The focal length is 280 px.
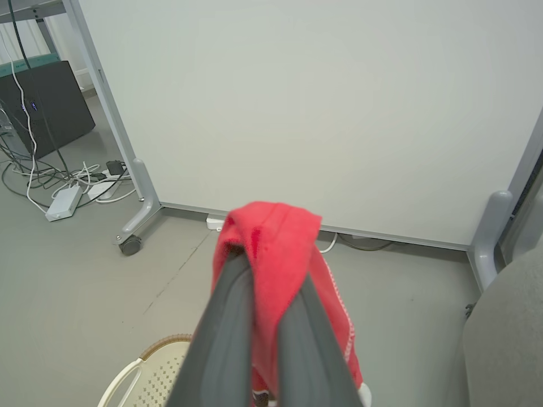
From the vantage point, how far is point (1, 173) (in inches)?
57.25

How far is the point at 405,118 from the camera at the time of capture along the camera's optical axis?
53.8cm

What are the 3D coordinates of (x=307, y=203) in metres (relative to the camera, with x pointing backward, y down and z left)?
(-0.735, 0.001, -0.096)

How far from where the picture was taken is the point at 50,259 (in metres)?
0.853

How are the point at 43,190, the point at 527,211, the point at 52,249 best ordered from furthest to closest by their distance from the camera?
the point at 43,190 → the point at 52,249 → the point at 527,211

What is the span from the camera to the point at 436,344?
555 millimetres

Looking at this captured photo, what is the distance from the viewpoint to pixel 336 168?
2.134 feet

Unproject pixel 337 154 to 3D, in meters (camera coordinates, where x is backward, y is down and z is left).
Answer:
(-0.627, -0.112, -0.149)

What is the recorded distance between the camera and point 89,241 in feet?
2.998

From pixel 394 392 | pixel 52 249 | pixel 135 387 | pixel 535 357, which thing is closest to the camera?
pixel 535 357

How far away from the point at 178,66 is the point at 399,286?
0.742m

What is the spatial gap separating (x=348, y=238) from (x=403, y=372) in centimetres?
37.1

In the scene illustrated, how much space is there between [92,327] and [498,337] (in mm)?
796

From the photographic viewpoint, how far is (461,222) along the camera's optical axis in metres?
0.631

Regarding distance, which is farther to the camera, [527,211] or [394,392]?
[527,211]

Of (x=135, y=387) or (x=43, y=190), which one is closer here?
(x=135, y=387)

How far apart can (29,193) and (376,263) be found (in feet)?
4.931

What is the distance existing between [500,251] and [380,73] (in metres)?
0.508

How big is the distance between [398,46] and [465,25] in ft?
0.334

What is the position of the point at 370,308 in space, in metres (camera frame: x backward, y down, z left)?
(-0.634, 0.243, -0.226)

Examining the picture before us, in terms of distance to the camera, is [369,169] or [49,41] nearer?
[369,169]

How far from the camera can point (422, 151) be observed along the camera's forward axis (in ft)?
1.856

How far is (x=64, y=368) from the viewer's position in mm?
571
